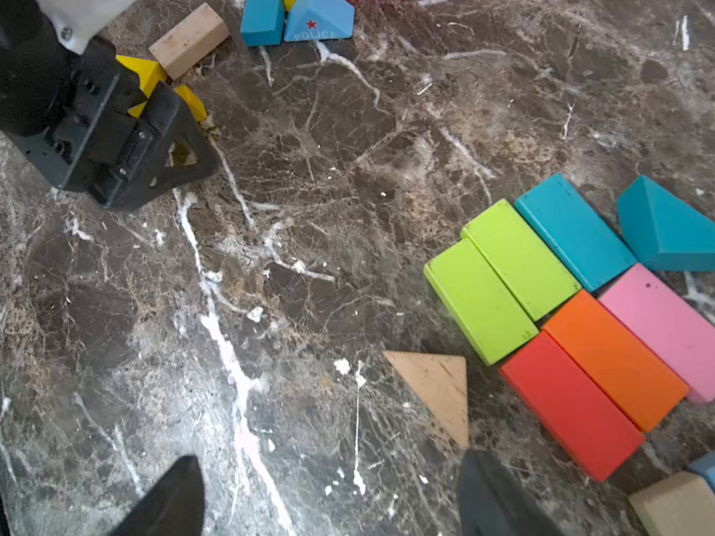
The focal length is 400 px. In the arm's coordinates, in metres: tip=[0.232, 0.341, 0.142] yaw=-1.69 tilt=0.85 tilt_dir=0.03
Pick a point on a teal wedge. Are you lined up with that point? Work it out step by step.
Teal wedge: at (674, 231)
Going straight down, the gripper lands at: (375, 439)
Error right in the picture ≈ 0.150 m
Error up in the picture ≈ 0.091 m
Picture right, in the arm's axes = (cos(yaw), sin(yaw)) = (cos(-1.69), sin(-1.69)) = (-0.119, -0.993)
Picture up, in the arm's axes = (-sin(yaw), cos(yaw)) = (0.993, -0.119)
Move = error right × picture right + error up × picture up = 0.150 × (-0.119, -0.993) + 0.091 × (0.993, -0.119) = (0.073, -0.160) m
Target = tip + move = (0.232, 0.341) + (0.073, -0.160) = (0.305, 0.181) m
Length of the move = √(0.073² + (-0.160)²) = 0.176 m
Lined up (within 0.02 m)? 0.176 ≥ 0.02, so no
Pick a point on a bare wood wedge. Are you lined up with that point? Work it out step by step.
Bare wood wedge: at (436, 393)
Going straight down, the gripper lands at: (375, 439)
Error right in the picture ≈ 0.033 m
Error up in the picture ≈ 0.021 m
Picture right, in the arm's axes = (cos(yaw), sin(yaw)) = (cos(-1.69), sin(-1.69)) = (-0.119, -0.993)
Picture up, in the arm's axes = (-sin(yaw), cos(yaw)) = (0.993, -0.119)
Move = error right × picture right + error up × picture up = 0.033 × (-0.119, -0.993) + 0.021 × (0.993, -0.119) = (0.017, -0.035) m
Target = tip + move = (0.232, 0.341) + (0.017, -0.035) = (0.249, 0.306) m
Length of the move = √(0.017² + (-0.035)²) = 0.039 m
Lined up (within 0.02 m)? 0.039 ≥ 0.02, so no
